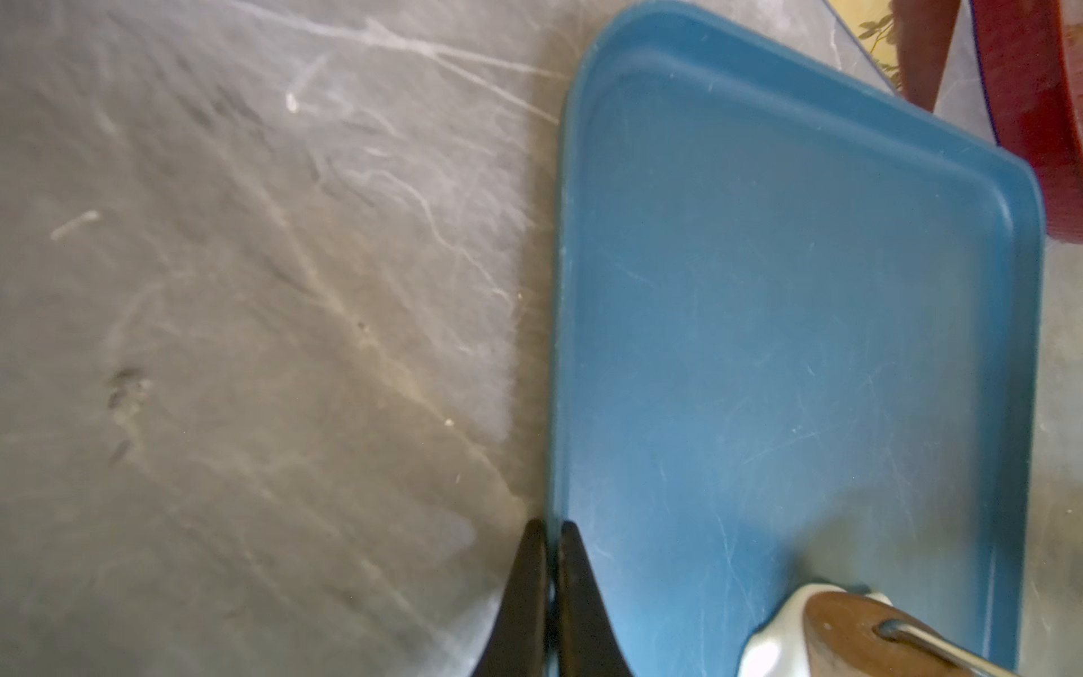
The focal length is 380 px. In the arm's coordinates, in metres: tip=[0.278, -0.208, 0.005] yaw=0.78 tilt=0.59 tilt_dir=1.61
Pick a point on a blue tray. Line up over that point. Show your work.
Blue tray: at (798, 247)
Spot straight below the gripper: (543, 538)
Error right in the image ~ 0.096 m
Error up in the image ~ 0.074 m
Image right, in the arm's axes = (cos(yaw), sin(yaw)) = (cos(0.78), sin(0.78)) = (0.711, 0.703)
Image up, in the arm's axes = (-sin(yaw), cos(yaw)) = (-0.703, 0.711)
Move = error right * image right + error up * image up = 0.096 * (0.711, 0.703) + 0.074 * (-0.703, 0.711) = (0.016, 0.120) m
Target = tip + move = (0.278, -0.208) + (0.016, 0.120) = (0.294, -0.088) m
Length of the move = sqrt(0.016**2 + 0.120**2) = 0.121 m
Lined up before moving (within 0.02 m)? 0.121 >= 0.02, so no
